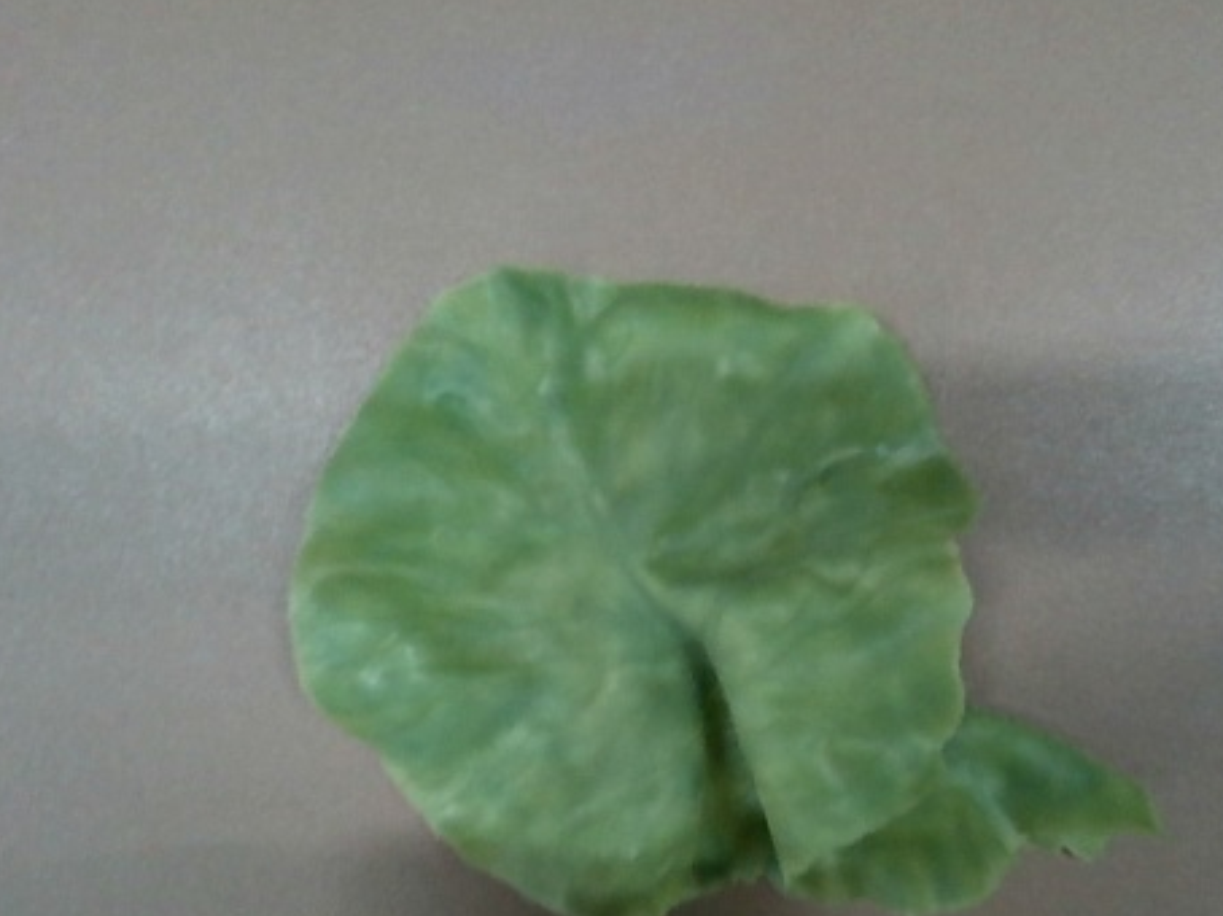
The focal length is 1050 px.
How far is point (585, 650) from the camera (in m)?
0.18
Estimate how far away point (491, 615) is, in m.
0.18
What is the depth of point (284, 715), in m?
0.18
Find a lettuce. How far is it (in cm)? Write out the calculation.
Pixel: (629, 588)
Opposite edges: (476, 281), (806, 896)
Size in pixels = √((806 − 476)² + (896 − 281)²) = 698 px
Real size ≈ 11.4 cm
Distance from the camera = focal length × real size ÷ size in pixels = 1050 × 11.4 ÷ 698 = 17.1 cm
